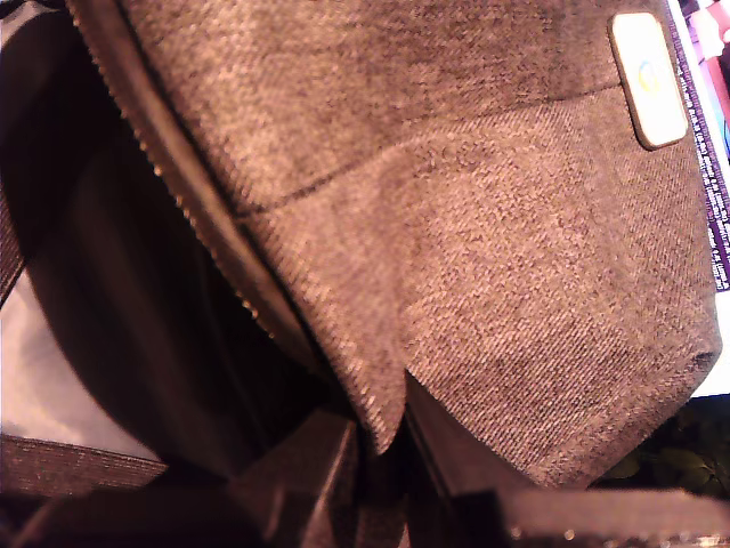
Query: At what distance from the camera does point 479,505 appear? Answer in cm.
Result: about 6.1 cm
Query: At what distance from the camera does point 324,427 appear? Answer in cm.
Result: about 9.7 cm
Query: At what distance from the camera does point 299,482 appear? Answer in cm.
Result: about 7.9 cm
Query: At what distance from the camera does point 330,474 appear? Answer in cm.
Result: about 8.2 cm
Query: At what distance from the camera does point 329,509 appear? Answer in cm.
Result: about 8.0 cm
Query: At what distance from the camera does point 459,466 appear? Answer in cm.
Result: about 8.4 cm
